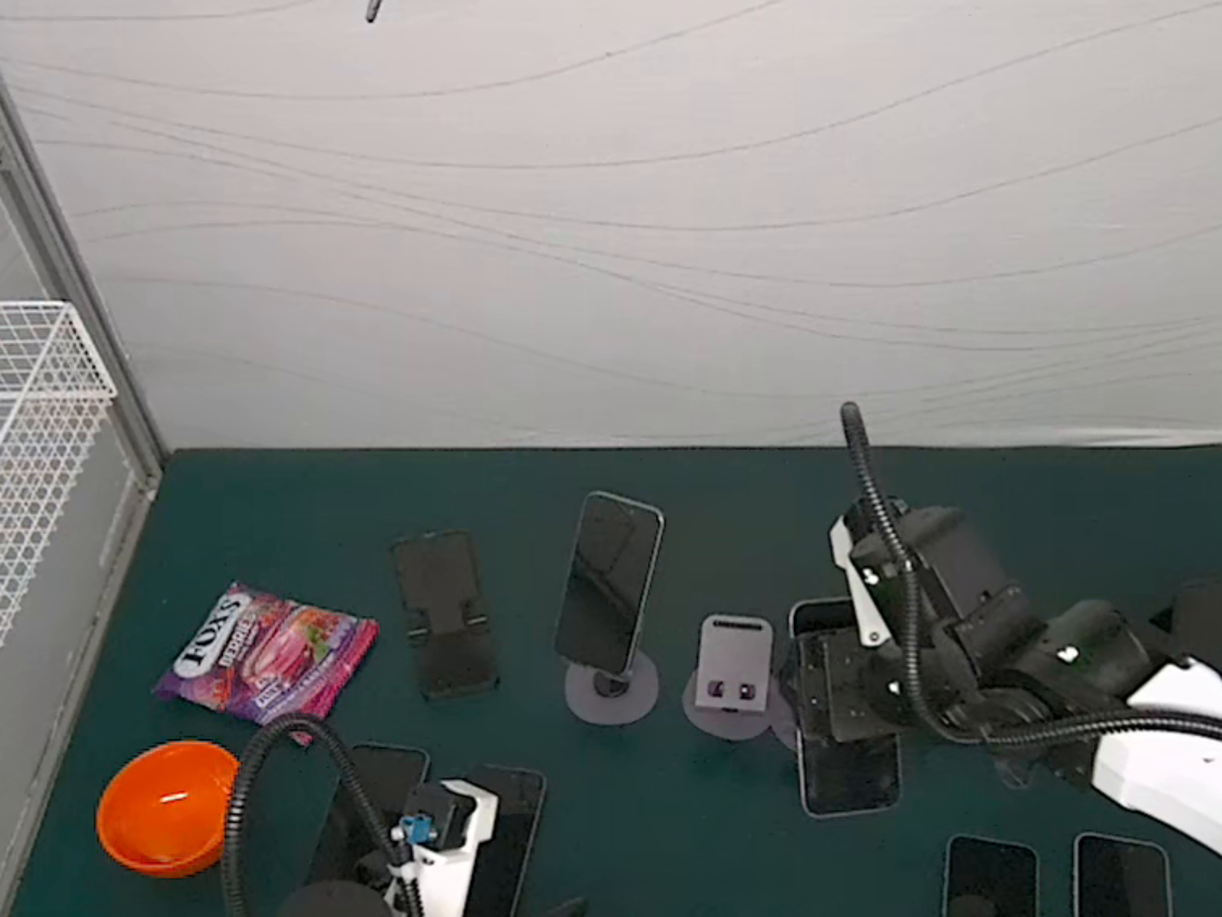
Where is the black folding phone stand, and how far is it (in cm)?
(440, 576), 102.2 cm
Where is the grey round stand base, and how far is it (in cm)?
(600, 694), 105.4 cm
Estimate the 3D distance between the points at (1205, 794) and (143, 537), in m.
1.034
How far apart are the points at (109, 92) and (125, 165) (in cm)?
7.1
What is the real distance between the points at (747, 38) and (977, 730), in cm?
60.6
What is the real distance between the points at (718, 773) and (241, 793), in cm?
55.9
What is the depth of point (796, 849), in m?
0.948
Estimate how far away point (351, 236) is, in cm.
106.3
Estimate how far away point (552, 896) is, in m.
0.923
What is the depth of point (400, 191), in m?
1.041
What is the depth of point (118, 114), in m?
0.970
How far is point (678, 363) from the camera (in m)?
1.157
